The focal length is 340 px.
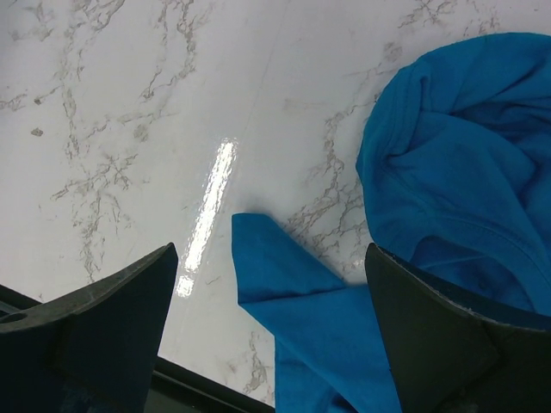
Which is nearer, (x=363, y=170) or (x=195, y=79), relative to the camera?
(x=363, y=170)

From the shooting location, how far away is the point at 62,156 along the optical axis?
0.274m

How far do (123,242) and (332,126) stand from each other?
18.8cm

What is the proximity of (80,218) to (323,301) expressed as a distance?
0.207 metres

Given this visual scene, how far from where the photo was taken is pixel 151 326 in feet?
0.392

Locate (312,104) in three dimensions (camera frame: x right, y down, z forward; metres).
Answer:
(0.028, -0.074, 0.241)

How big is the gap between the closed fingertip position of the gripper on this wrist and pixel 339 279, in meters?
0.112

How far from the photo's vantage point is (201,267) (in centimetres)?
26.4

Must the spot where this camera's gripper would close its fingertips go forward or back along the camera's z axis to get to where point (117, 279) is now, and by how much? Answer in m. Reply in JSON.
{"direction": "back", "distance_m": 0.045}

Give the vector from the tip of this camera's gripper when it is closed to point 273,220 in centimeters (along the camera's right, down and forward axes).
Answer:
(0.1, -1.1, 10.1)

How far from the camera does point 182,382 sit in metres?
0.277

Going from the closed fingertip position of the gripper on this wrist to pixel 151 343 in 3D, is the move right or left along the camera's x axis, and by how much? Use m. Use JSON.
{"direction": "left", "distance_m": 0.042}

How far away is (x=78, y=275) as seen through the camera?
0.924 feet

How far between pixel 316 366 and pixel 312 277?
0.206 feet

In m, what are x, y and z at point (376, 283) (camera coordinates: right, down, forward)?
(0.041, 0.031, 0.136)

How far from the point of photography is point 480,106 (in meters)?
0.211

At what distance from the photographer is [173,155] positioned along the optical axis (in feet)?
0.852

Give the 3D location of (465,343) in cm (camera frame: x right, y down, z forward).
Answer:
(4.2, 3.0, 7.3)

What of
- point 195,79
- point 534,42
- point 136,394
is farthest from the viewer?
point 195,79

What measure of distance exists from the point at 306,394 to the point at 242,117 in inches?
8.46

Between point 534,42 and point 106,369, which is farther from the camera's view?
point 534,42

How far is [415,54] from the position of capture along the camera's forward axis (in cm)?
22.8

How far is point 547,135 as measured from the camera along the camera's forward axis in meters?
0.199

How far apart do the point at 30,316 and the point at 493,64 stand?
0.249m

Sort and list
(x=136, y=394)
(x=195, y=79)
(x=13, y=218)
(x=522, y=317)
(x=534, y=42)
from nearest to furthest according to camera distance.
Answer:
(x=522, y=317) → (x=136, y=394) → (x=534, y=42) → (x=195, y=79) → (x=13, y=218)

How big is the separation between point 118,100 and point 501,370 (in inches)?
11.17

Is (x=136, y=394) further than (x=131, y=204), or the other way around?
(x=131, y=204)
